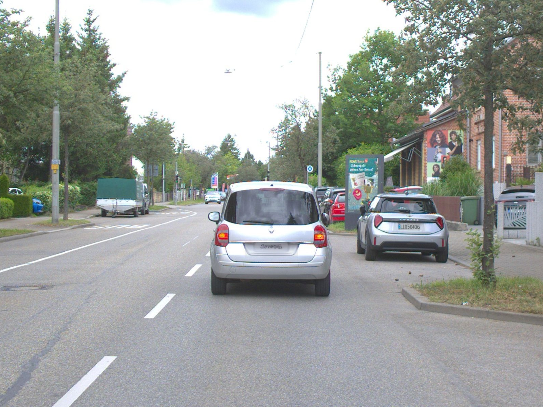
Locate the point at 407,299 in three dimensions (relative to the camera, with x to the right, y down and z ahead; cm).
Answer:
(188, 132, 1602)

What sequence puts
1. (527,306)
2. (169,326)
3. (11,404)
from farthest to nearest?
(527,306)
(169,326)
(11,404)

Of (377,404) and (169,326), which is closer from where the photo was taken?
(377,404)

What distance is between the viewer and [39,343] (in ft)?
37.3

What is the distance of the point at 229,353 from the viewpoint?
10.7m

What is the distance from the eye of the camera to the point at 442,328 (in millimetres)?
12916

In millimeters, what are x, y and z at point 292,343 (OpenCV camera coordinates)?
(209, 1388, 11649)

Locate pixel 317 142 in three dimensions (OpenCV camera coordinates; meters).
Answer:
(3.12, -4.13, 79.13)

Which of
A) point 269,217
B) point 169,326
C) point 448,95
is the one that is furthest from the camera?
point 448,95

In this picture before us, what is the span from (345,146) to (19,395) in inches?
2824

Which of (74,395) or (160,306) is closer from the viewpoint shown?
(74,395)

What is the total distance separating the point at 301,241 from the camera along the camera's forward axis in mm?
15096

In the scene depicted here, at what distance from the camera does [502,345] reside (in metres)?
11.8

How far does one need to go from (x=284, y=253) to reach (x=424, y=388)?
6.15 meters

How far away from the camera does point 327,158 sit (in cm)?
7984

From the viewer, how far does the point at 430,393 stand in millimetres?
8958

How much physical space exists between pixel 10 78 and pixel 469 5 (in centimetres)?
1866

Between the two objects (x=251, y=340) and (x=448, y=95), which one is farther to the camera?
(x=448, y=95)

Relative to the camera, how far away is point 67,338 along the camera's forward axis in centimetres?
1195

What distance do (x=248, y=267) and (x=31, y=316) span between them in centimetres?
293

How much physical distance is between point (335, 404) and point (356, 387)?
67 centimetres

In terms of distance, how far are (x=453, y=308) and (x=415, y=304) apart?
4.64ft

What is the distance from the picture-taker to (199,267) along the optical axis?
71.2 ft
